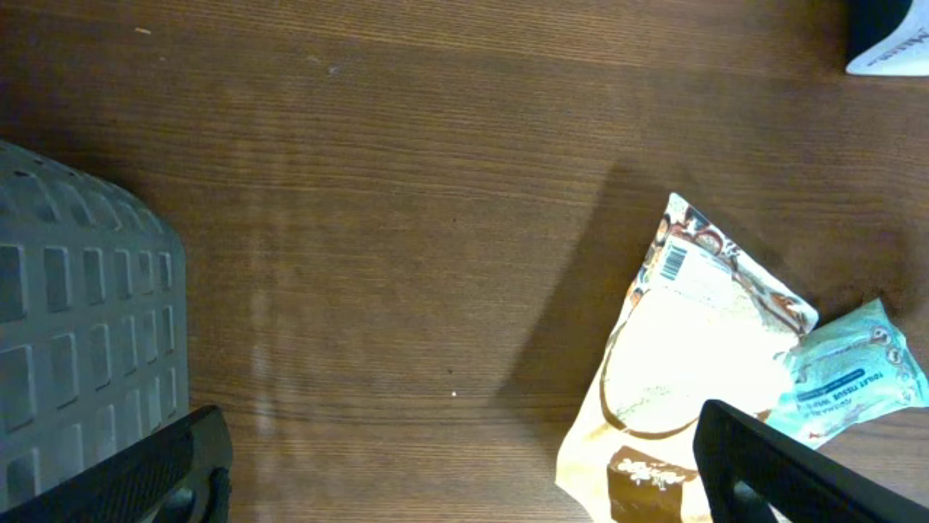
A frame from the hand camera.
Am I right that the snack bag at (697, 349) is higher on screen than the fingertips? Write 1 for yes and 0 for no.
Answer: 1
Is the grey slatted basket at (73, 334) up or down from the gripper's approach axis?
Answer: down
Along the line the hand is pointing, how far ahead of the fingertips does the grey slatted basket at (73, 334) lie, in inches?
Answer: about 3.8in
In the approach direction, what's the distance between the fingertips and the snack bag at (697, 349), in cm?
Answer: about 18.9cm
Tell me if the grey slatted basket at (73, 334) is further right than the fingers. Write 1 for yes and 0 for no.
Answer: 0
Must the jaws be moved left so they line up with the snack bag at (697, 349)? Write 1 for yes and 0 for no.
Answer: 0
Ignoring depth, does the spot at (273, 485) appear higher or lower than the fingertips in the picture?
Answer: lower
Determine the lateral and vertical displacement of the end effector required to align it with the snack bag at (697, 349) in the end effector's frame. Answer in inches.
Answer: 6.2in to the right, then 4.7in down
